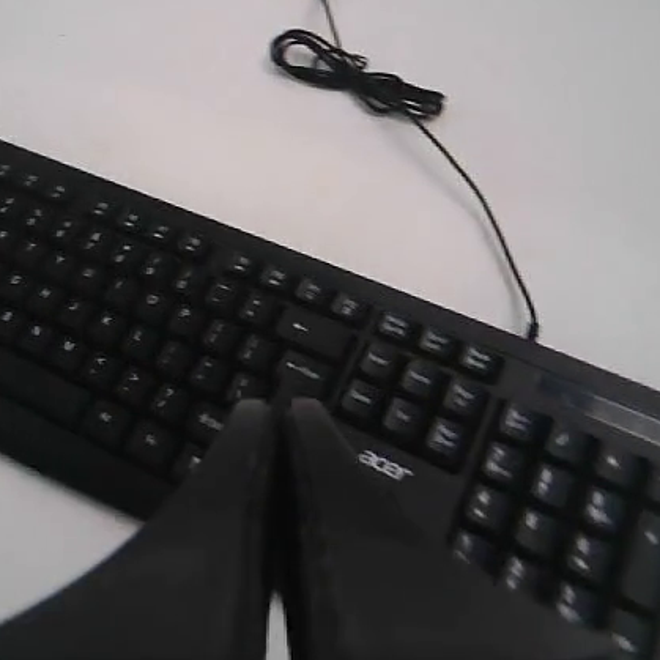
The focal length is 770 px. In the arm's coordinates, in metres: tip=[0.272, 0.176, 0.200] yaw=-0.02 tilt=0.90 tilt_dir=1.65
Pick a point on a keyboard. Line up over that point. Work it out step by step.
Keyboard: pixel (46, 296)
Where the gripper would land: (326, 646)
Gap right in the image ≈ -0.131 m
Gap up in the image ≈ 0.155 m
Image right, in the arm's axes = (cos(yaw), sin(yaw)) = (cos(-0.02), sin(-0.02)) = (1.000, -0.020)
Image up, in the arm's axes = (-sin(yaw), cos(yaw)) = (0.020, 1.000)
Move = gap right · image right + gap up · image up = -0.131 · (1.000, -0.020) + 0.155 · (0.020, 1.000) = (-0.128, 0.158) m
New position = tip + move = (0.272, 0.176) + (-0.128, 0.158) = (0.144, 0.334) m
Length of the move = √((-0.128)² + 0.158²) = 0.203 m
Lined up to begin with (within 0.02 m)? 0.203 ≥ 0.02, so no
